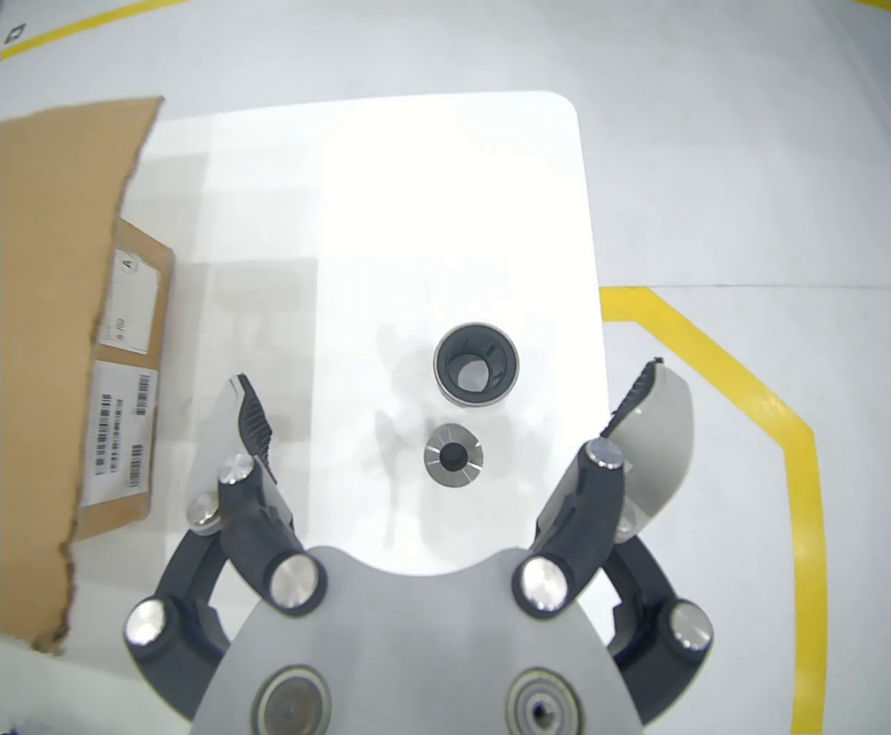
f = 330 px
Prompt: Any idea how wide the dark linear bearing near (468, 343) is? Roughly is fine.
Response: 2 in.

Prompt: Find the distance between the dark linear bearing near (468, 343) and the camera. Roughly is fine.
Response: 9 in.

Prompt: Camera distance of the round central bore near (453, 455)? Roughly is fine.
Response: 8 in.

